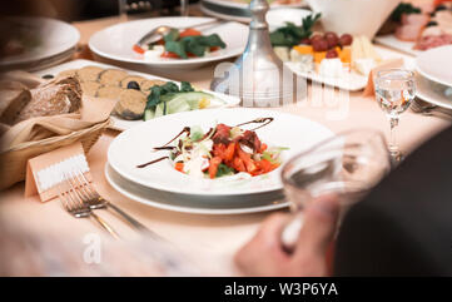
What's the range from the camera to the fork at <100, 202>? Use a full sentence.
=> The fork at <100, 202> is at a depth of 1.27 m.
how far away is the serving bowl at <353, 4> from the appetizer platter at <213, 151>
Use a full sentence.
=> The Euclidean distance from the appetizer platter at <213, 151> to the serving bowl at <353, 4> measures 0.64 m.
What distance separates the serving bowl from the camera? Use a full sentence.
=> Along the camera's viewing axis, the serving bowl is 1.87 m out.
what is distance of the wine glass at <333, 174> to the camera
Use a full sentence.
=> The camera is separated from the wine glass at <333, 174> by 0.94 m.
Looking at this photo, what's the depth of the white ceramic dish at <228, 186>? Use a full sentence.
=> The distance between the lens and the white ceramic dish at <228, 186> is 1.25 m.
